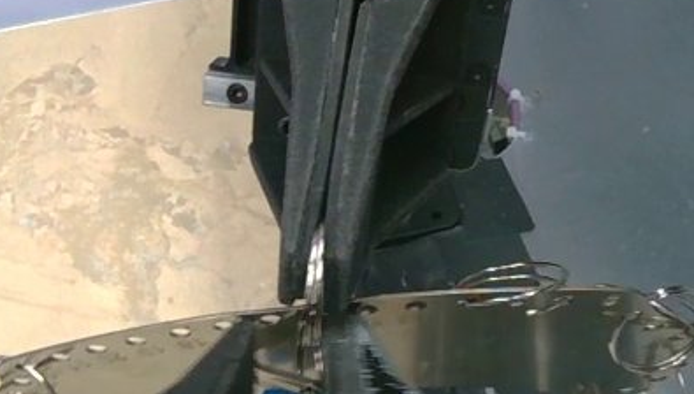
Query: Estimate how far from the lens point 607,120 is. In cm, please. Format: JSON
Result: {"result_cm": 53.3}
Query: camera to point 656,118 distance pls
In cm, please. Format: JSON
Result: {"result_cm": 52.9}
Query: Give the depth of point 441,345 relative to the camera. In cm, please. Format: JSON
Result: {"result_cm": 15.6}
Query: checking depth order, point 58,0 or point 459,2 nearer the camera? Format: JSON
Result: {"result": "point 459,2"}
Query: How much more remote from the camera is point 130,166 than point 345,245? In cm, please. Format: JSON
Result: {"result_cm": 41.8}
Query: Estimate, in the real 3D scene, the distance from point 345,245 to point 656,118. In cm, please. Format: JSON
Result: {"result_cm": 45.5}
